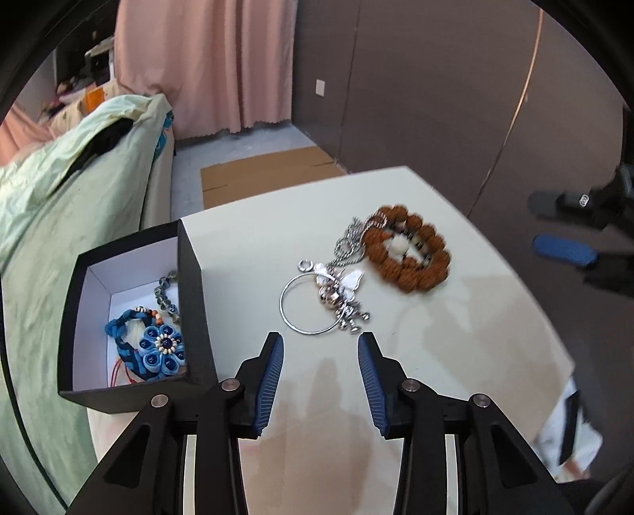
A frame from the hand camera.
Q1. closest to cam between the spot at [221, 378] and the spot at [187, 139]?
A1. The spot at [221, 378]

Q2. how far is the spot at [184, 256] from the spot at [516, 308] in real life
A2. Around 294 millimeters

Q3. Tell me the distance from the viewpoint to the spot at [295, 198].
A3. Around 257 millimeters

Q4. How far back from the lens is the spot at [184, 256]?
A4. Around 140 millimeters

